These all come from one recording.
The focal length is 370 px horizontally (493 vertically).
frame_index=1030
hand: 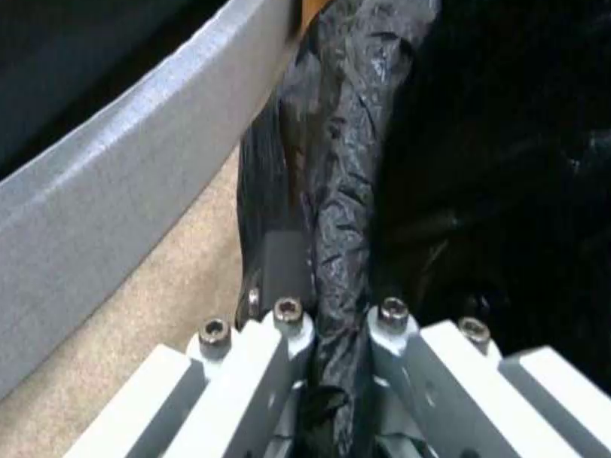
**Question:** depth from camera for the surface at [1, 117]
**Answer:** Roughly 34.9 cm

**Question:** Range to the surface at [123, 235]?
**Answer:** Roughly 49.8 cm

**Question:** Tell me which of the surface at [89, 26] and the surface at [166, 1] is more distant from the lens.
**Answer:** The surface at [166, 1]

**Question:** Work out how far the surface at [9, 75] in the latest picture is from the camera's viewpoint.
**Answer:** Roughly 34.3 cm

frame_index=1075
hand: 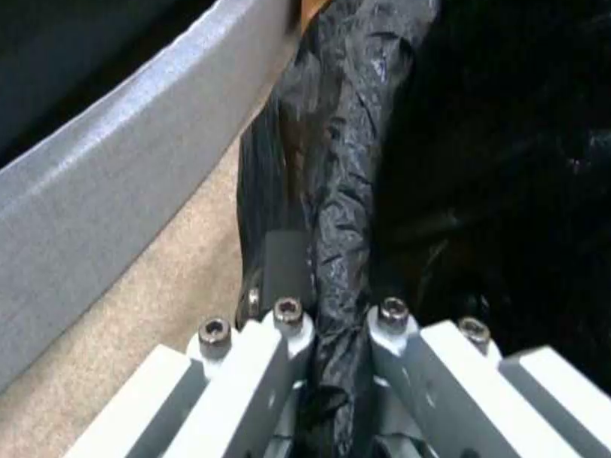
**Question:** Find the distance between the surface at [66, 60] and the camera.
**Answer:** Roughly 39.0 cm

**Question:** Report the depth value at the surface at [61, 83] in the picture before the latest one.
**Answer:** Roughly 39.2 cm

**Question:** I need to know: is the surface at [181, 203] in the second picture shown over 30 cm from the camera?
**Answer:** Yep

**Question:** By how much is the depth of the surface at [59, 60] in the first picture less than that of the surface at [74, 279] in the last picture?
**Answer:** 7.4 cm

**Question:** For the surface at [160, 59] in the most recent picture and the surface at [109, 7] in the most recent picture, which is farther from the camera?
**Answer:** The surface at [160, 59] in the most recent picture

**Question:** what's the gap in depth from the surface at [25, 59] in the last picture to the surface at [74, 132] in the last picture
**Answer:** Roughly 5.6 cm

